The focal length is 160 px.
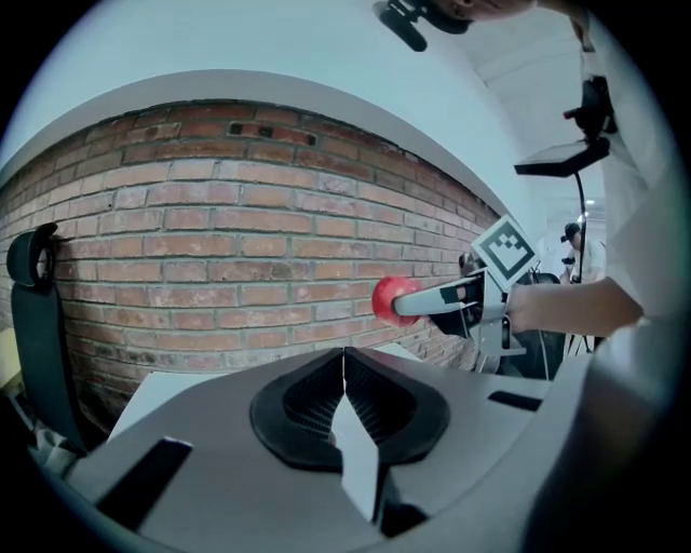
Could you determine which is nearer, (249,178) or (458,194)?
(249,178)

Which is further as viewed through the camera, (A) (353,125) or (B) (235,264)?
(A) (353,125)

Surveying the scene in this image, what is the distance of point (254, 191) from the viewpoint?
1.081ft

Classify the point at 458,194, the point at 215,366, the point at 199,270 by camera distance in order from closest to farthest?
1. the point at 199,270
2. the point at 215,366
3. the point at 458,194

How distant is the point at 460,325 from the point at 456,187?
0.76 metres

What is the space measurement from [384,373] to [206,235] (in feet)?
1.38

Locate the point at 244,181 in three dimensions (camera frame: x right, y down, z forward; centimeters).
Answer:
(-23.0, -21.5, 31.5)

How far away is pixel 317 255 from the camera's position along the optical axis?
417 mm

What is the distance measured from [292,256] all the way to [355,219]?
20.5 cm

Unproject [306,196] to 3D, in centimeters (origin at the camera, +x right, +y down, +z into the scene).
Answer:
(-9.4, -19.7, 38.2)

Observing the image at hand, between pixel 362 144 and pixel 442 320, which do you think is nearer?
pixel 442 320

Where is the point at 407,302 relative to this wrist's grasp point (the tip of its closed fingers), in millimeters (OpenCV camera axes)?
(67, -20, 73)

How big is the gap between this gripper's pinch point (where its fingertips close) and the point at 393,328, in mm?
519

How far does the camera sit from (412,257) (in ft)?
1.86

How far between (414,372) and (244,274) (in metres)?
0.39

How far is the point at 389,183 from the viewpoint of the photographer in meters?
0.48

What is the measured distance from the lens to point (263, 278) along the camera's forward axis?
1.209 feet

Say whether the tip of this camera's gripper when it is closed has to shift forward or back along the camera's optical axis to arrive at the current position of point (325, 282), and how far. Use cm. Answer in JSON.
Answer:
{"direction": "forward", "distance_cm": 32.7}

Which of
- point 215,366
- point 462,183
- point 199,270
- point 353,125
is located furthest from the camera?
point 462,183

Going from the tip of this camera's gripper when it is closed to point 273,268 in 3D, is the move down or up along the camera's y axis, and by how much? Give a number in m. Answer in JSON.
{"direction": "up", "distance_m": 0.067}

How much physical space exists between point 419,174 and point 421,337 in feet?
2.23

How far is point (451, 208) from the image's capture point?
0.64 meters

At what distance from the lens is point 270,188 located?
0.34 metres

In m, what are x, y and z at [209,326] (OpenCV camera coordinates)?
(-0.325, 0.128, 0.322)

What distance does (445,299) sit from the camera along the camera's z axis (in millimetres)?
163

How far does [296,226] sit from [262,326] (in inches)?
10.52

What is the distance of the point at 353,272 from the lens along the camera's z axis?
0.47 m
